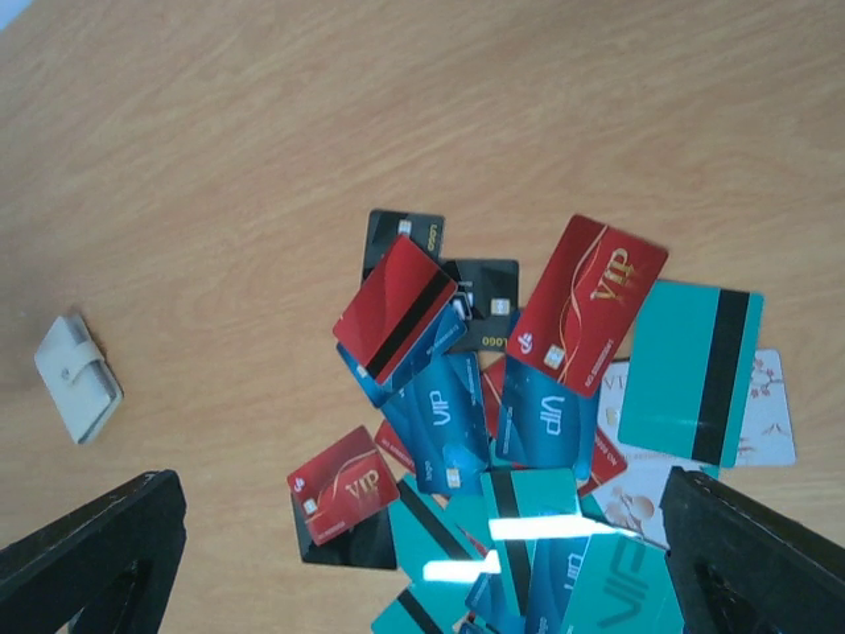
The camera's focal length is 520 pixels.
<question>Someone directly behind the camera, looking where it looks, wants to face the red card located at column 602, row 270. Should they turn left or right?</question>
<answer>right</answer>
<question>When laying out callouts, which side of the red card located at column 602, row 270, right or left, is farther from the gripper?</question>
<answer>right</answer>
